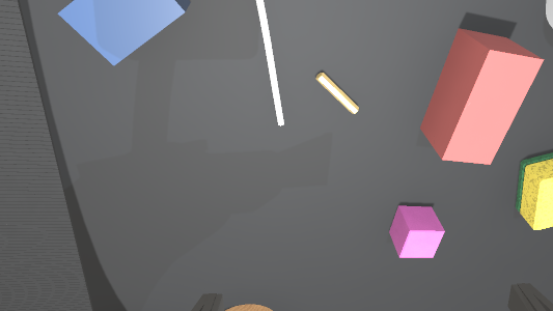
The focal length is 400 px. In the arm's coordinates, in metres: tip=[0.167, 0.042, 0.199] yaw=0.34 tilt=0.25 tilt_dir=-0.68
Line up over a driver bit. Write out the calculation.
Driver bit: pixel (337, 93)
Going straight down, the gripper lands at: (297, 47)
Error right in the picture ≈ 0.023 m
Error up in the picture ≈ -0.031 m
Picture right, in the arm's axes = (cos(yaw), sin(yaw)) = (cos(0.34), sin(0.34)) = (0.943, 0.333)
Picture up, in the arm's axes = (-sin(yaw), cos(yaw)) = (-0.333, 0.943)
Move = error right · picture right + error up · picture up = 0.023 · (0.943, 0.333) + (-0.031) · (-0.333, 0.943) = (0.032, -0.022) m
Goal = tip + move = (0.167, 0.042) + (0.032, -0.022) = (0.199, 0.020) m
Length of the move = √(0.032² + (-0.022)²) = 0.039 m
Lined up to begin with (within 0.02 m)? 0.039 ≥ 0.02, so no
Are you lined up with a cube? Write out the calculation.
Cube: pixel (416, 232)
Going straight down, the gripper lands at: (297, 47)
Error right in the picture ≈ 0.081 m
Error up in the picture ≈ -0.143 m
Picture right, in the arm's axes = (cos(yaw), sin(yaw)) = (cos(0.34), sin(0.34)) = (0.943, 0.333)
Picture up, in the arm's axes = (-sin(yaw), cos(yaw)) = (-0.333, 0.943)
Move = error right · picture right + error up · picture up = 0.081 · (0.943, 0.333) + (-0.143) · (-0.333, 0.943) = (0.124, -0.108) m
Goal = tip + move = (0.167, 0.042) + (0.124, -0.108) = (0.291, -0.066) m
Length of the move = √(0.124² + (-0.108)²) = 0.164 m
Lined up (within 0.02 m)? 0.164 ≥ 0.02, so no
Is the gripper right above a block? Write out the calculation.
Block: pixel (127, 6)
Going straight down, the gripper lands at: (297, 47)
Error right in the picture ≈ -0.085 m
Error up in the picture ≈ 0.034 m
Picture right, in the arm's axes = (cos(yaw), sin(yaw)) = (cos(0.34), sin(0.34)) = (0.943, 0.333)
Picture up, in the arm's axes = (-sin(yaw), cos(yaw)) = (-0.333, 0.943)
Move = error right · picture right + error up · picture up = -0.085 · (0.943, 0.333) + 0.034 · (-0.333, 0.943) = (-0.091, 0.004) m
Goal = tip + move = (0.167, 0.042) + (-0.091, 0.004) = (0.076, 0.046) m
Length of the move = √((-0.091)² + 0.004²) = 0.091 m
Lined up (within 0.02 m)? 0.091 ≥ 0.02, so no
